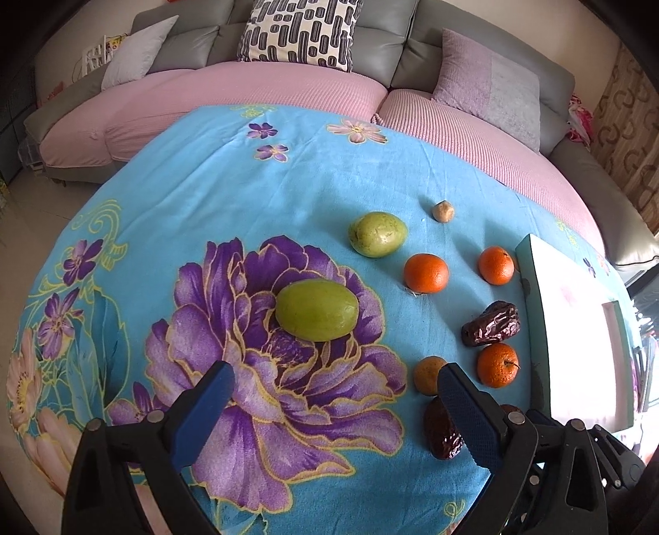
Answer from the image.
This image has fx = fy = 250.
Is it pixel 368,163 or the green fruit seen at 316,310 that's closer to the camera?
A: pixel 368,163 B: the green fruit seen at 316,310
B
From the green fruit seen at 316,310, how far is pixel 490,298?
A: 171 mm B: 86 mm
A
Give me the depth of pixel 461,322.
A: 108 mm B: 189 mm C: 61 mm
B
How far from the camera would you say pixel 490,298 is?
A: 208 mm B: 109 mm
A
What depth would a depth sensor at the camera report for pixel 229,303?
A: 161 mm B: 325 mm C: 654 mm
A
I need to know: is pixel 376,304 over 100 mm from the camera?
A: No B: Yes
B
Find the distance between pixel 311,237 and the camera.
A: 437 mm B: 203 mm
B
